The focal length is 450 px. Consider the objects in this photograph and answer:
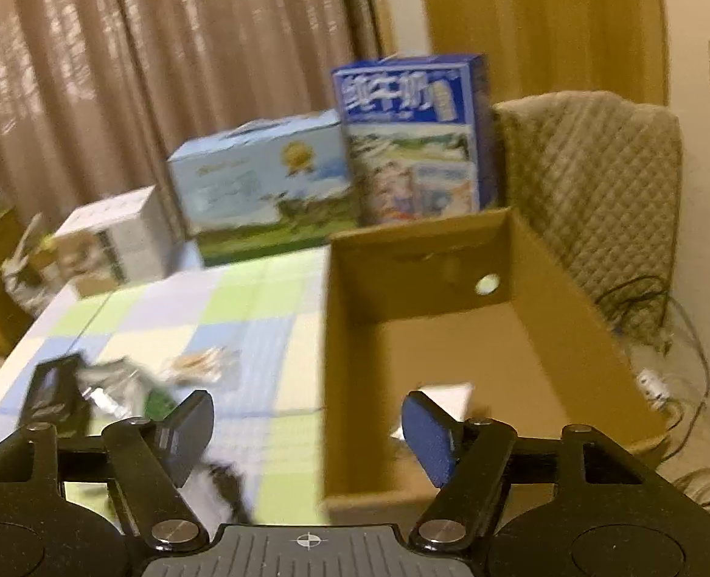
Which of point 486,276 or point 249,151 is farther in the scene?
point 249,151

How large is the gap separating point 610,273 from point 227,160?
2.401 feet

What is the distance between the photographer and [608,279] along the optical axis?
0.808 meters

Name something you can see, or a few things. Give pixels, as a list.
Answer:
- white packet (443, 397)

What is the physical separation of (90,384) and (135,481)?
0.502m

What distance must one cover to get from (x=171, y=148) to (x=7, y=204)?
644 millimetres

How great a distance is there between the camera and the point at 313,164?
0.664 metres

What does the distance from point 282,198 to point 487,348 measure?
1.261 ft

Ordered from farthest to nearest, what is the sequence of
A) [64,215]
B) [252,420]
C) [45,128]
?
[64,215] > [45,128] > [252,420]

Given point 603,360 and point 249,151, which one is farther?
point 249,151

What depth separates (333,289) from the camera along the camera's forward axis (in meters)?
0.449

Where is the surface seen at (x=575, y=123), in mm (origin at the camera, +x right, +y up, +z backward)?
(386, 281, -687)

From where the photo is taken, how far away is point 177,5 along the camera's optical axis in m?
1.241

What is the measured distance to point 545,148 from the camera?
0.706m

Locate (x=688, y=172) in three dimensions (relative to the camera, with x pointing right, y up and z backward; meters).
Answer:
(0.658, 0.222, -0.694)

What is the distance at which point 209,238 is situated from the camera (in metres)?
0.712

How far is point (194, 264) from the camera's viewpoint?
75.9 centimetres

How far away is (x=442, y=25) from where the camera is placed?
64.6cm
